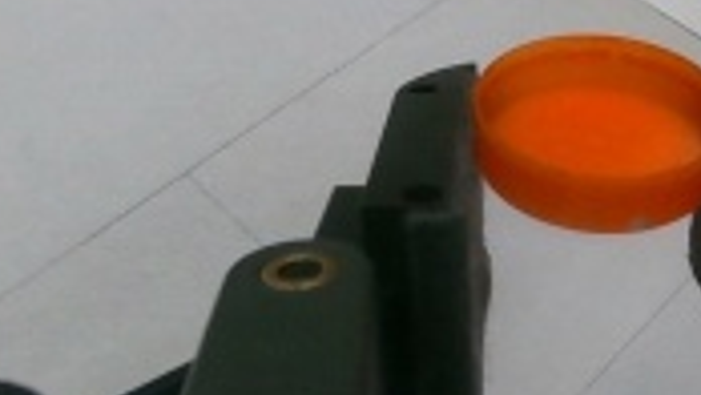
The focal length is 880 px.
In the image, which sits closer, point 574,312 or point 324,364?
point 324,364

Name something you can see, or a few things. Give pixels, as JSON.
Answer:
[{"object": "plain orange cap", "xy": [602, 130]}]

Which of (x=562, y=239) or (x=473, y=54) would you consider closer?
(x=562, y=239)

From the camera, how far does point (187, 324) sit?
6.83 inches

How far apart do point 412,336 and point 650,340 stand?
0.306 feet

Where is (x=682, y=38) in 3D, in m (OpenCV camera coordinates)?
(0.081, -0.039, 0.205)

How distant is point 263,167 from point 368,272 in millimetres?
118

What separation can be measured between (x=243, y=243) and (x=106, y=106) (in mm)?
49

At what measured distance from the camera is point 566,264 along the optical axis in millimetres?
172

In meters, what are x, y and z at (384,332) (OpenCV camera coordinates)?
(0.003, 0.013, 0.082)

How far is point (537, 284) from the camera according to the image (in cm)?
17.1

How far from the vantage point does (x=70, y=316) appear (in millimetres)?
176

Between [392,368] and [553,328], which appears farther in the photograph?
[553,328]

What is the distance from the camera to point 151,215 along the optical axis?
0.188 meters

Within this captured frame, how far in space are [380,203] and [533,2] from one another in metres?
0.150

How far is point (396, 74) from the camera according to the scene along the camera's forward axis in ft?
0.675

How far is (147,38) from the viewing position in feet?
0.716

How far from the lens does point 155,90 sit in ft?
0.684
